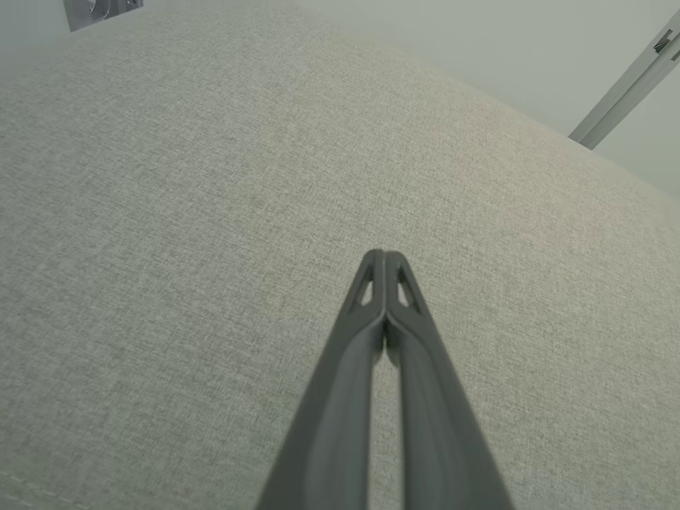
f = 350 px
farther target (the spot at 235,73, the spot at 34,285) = spot at 235,73
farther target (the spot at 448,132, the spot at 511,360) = spot at 448,132
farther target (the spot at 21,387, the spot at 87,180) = spot at 87,180
